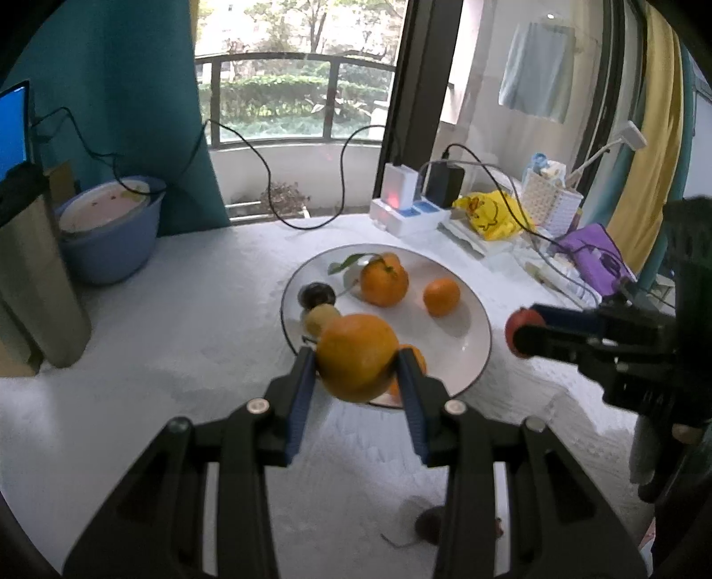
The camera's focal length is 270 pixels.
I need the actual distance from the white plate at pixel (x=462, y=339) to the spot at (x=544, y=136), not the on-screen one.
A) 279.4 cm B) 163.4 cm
B

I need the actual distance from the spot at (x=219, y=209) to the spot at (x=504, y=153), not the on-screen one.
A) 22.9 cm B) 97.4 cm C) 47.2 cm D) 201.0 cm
D

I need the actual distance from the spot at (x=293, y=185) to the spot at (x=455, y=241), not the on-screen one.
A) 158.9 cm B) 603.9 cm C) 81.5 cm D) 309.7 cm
A

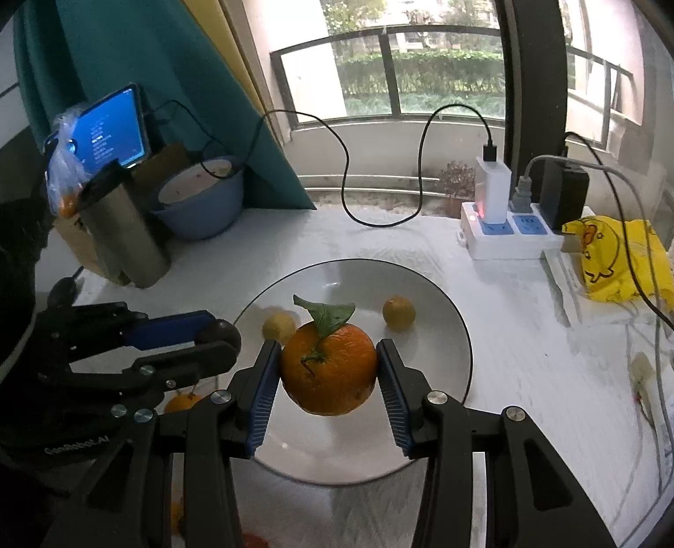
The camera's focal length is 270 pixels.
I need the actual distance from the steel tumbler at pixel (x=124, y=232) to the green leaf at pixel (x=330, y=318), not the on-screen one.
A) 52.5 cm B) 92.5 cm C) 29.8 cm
C

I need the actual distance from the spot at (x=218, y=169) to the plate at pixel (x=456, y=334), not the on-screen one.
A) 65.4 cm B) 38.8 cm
B

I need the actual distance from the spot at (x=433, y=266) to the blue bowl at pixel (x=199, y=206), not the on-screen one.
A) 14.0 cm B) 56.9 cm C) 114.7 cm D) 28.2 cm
D

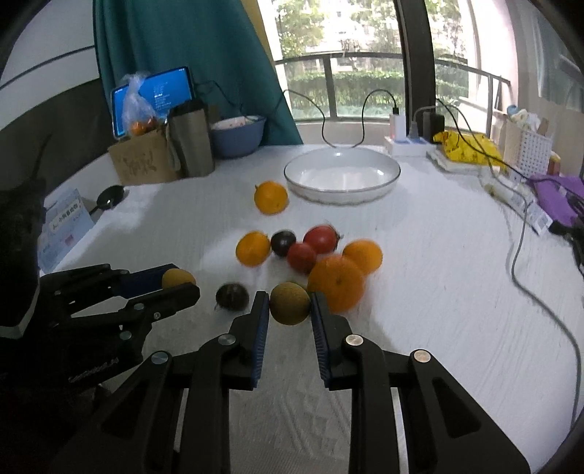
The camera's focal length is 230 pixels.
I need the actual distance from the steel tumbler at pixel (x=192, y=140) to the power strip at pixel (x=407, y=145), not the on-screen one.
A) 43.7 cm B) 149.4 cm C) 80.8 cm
A

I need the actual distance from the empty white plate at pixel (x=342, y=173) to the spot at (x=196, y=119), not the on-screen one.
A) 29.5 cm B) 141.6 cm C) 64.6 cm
A

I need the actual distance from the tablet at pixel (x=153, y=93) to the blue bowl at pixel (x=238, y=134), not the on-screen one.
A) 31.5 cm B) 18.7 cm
A

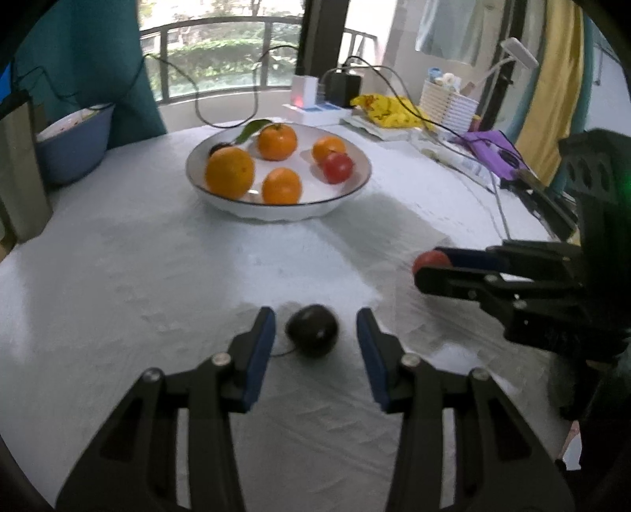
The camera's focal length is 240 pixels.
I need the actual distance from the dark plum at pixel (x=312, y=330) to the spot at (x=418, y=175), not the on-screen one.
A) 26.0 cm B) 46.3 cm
A

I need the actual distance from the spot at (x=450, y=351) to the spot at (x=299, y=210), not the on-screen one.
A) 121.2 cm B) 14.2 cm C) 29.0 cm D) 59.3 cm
B

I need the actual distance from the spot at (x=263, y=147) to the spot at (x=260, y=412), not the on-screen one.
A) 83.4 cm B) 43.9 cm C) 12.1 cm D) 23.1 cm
D

